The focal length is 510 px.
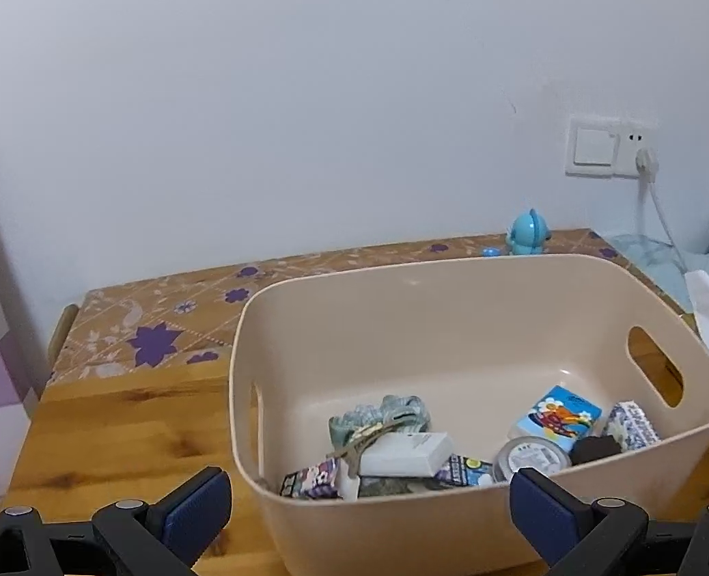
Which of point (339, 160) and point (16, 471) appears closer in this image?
point (16, 471)

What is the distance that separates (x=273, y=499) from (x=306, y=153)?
19.04 inches

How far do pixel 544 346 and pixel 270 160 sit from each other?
1.267ft

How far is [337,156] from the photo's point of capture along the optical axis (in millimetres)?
625

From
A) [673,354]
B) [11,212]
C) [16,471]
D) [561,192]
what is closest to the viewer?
[673,354]

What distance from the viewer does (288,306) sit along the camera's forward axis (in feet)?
1.24

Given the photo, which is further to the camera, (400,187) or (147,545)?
(400,187)

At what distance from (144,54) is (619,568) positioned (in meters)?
0.62

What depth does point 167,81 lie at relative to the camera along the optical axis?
53.7 cm

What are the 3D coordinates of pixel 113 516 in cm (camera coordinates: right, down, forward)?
(-4.9, 4.4, 8.7)

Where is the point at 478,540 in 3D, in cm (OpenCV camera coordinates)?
(6.5, 13.1, 23.7)

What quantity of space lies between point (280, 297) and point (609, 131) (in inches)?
22.45

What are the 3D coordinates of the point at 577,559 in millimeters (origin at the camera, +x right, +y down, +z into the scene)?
(37, 44, 70)

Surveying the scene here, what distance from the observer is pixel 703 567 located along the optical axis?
0.192 feet

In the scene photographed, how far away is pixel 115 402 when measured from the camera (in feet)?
1.45

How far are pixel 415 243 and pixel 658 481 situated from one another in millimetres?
494

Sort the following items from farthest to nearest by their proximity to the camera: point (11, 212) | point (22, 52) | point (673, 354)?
point (11, 212), point (22, 52), point (673, 354)

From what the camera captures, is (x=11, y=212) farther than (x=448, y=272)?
Yes

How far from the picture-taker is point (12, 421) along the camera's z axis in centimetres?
56.8

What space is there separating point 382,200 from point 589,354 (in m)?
0.35

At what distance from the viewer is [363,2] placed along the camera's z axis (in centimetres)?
53.3

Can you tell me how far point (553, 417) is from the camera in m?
0.36

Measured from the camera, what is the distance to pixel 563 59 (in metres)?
0.60
